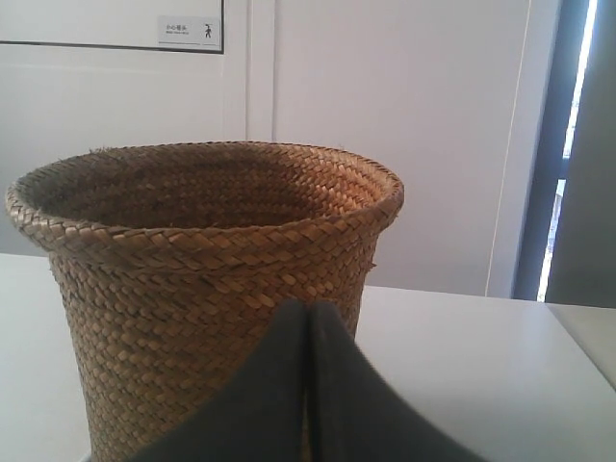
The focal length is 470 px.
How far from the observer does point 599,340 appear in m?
0.609

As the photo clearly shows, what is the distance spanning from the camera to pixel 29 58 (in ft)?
3.411

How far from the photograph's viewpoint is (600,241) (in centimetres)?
92.0

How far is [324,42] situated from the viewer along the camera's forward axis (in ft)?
3.179

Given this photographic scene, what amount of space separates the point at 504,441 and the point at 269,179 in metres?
0.320

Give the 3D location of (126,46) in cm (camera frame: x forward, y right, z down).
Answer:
(101.4, -38.1, -34.7)

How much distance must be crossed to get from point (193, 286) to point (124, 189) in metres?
0.201

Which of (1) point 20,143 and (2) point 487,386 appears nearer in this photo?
(2) point 487,386

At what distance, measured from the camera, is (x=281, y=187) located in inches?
18.25

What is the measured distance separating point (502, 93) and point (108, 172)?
82.0 centimetres

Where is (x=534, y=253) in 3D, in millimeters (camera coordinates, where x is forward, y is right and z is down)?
(1025, 489, 93)

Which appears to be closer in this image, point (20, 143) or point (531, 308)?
point (531, 308)

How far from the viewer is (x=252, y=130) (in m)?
1.032

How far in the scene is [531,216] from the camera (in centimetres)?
100.7

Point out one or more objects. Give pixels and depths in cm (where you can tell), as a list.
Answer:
- dark window strip (569, 144)
- straw basket (192, 290): 24.6 cm

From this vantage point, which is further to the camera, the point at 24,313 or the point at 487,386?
the point at 24,313

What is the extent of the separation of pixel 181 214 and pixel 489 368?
1.242 feet

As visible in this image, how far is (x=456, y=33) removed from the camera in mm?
944
